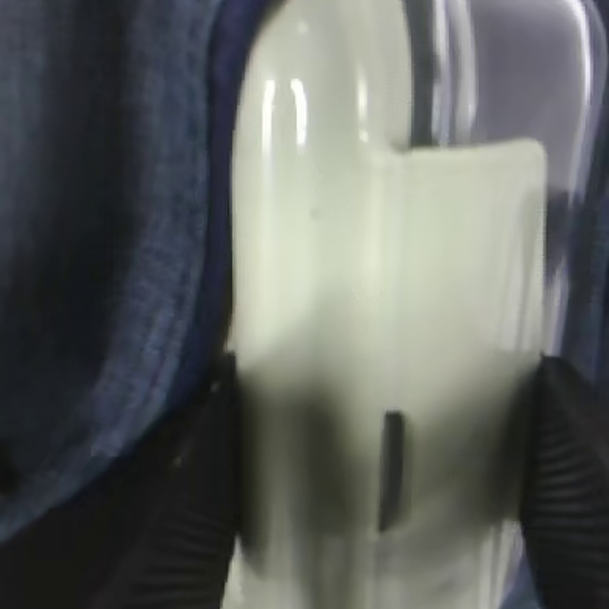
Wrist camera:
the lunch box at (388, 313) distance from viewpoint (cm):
9
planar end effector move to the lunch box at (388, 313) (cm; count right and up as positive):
(0, 3)
